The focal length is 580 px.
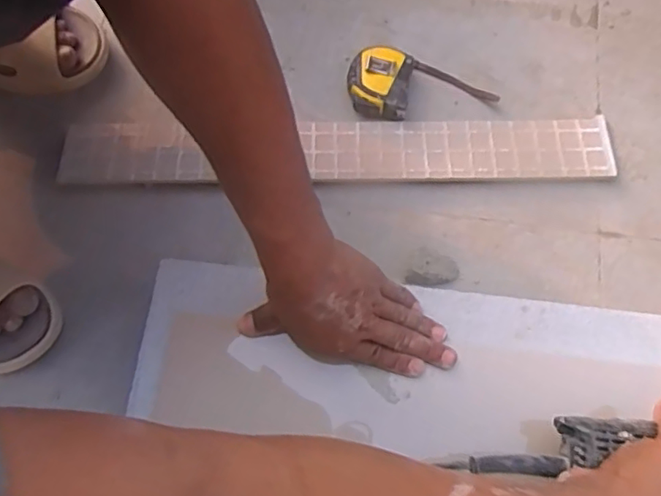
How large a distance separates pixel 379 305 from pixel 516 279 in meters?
0.191

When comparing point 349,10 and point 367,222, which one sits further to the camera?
point 349,10

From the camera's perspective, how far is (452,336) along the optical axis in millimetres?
505

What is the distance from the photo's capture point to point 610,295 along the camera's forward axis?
1.905 ft

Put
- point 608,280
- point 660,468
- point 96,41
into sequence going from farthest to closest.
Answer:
point 96,41, point 608,280, point 660,468

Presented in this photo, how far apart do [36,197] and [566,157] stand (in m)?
0.575

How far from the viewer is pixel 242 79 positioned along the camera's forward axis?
1.020ft

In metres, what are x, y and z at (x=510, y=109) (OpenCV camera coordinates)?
(0.202, -0.155, 0.647)

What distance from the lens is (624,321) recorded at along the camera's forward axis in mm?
501

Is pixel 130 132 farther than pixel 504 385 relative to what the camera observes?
Yes

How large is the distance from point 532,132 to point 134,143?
0.437 m

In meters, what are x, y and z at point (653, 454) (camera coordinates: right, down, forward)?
(0.206, 0.132, 0.369)

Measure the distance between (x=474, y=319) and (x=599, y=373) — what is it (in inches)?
4.35

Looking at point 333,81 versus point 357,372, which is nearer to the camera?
point 357,372

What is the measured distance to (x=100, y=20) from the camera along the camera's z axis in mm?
707

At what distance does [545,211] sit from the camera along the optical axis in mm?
612

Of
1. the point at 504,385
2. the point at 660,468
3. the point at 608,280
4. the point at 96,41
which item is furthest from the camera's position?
the point at 96,41

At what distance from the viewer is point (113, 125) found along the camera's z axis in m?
0.646

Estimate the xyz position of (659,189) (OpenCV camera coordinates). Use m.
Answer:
(0.353, -0.063, 0.620)

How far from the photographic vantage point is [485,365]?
0.495 meters

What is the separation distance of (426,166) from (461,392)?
0.823ft

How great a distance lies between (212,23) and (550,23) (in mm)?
539

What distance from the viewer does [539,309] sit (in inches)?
20.08
